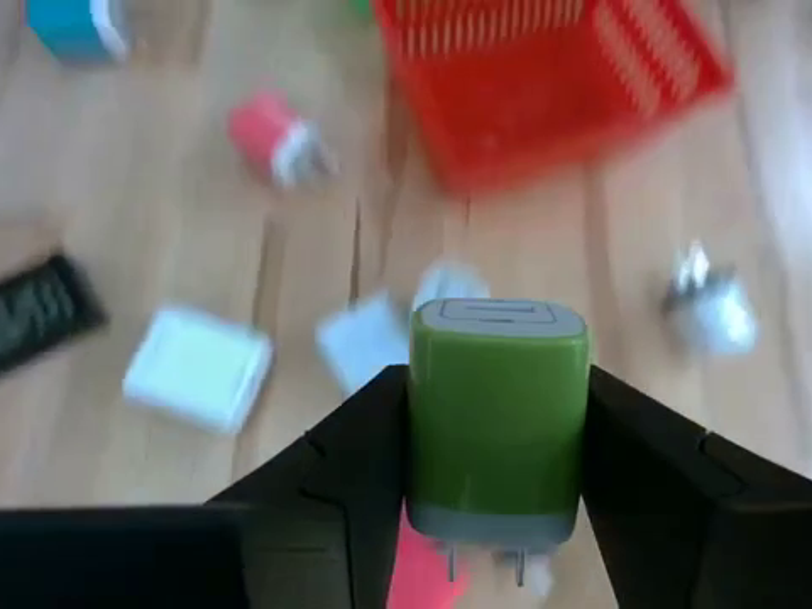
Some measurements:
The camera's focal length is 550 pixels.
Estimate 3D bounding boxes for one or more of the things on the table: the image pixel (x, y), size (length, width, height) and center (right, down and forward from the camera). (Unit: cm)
pink object: [279, 144]; [4.1, 3.0, 3.2]; [-6.1, -7.4, 26.8] cm
silver metal object: [706, 305]; [6.0, 3.7, 3.0]; [14.8, -0.2, 26.8] cm

